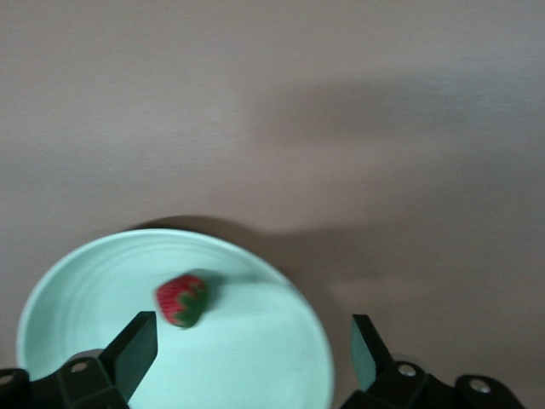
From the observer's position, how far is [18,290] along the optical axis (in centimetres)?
22.8

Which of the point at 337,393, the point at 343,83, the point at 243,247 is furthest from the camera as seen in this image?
the point at 337,393

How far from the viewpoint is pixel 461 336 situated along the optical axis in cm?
22.1

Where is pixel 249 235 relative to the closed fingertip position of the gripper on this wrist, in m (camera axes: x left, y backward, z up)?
(0.006, -0.045, 0.045)

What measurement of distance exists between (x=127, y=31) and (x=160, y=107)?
0.146 feet

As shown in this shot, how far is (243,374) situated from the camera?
230 millimetres

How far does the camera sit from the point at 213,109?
0.632 feet

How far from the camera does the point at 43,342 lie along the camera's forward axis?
0.711ft

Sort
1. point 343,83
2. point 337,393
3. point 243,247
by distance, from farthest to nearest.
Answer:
point 337,393 > point 243,247 > point 343,83

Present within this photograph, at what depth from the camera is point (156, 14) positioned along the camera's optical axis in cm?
18.2

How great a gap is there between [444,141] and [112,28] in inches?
7.87

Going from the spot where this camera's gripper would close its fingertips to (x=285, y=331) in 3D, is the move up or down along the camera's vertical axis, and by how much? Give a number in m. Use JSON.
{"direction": "down", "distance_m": 0.019}

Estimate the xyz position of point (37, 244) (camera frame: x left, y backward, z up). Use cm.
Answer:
(15.9, -21.8, -2.4)

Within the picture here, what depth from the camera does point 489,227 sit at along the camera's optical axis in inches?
7.98

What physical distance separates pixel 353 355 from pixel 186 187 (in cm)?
13.3

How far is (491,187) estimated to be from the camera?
0.197m

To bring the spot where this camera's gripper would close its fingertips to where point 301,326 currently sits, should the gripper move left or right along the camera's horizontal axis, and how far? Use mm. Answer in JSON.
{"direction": "right", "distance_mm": 27}

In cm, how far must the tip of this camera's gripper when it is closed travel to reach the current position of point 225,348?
7.5

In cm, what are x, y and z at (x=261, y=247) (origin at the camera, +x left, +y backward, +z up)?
(0.9, -21.1, -2.5)

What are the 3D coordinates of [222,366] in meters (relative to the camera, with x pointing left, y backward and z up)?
(0.037, -0.230, -0.111)

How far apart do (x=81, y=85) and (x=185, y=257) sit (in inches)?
4.70

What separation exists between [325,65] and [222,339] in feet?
0.610

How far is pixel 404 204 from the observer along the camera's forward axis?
20.1cm

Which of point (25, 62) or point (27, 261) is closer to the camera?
point (25, 62)

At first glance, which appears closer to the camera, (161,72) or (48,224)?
(161,72)

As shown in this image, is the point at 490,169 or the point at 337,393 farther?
the point at 337,393

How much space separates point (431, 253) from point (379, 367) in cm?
11.7
